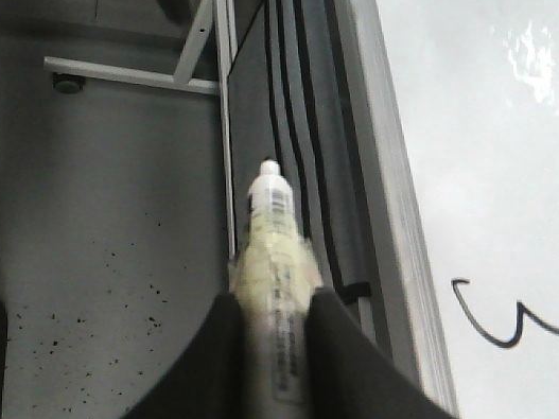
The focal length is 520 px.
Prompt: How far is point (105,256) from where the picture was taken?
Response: Looks like 106.1 centimetres.

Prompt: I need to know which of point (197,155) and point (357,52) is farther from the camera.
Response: Point (197,155) is deeper.

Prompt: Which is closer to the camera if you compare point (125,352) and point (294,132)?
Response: Point (294,132) sits closer.

